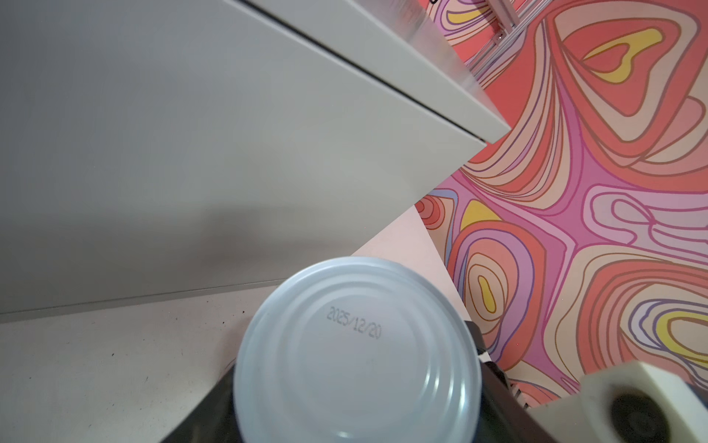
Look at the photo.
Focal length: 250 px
**How far is the surface at x=401, y=420 from where the picture was taken?**
61 mm

**Would you say the surface at x=140, y=279 or the surface at x=358, y=102 is farther from the camera?**
the surface at x=140, y=279

**Which sits closer to the camera, the surface at x=464, y=187 or the surface at x=587, y=357, in this frame?**
the surface at x=587, y=357

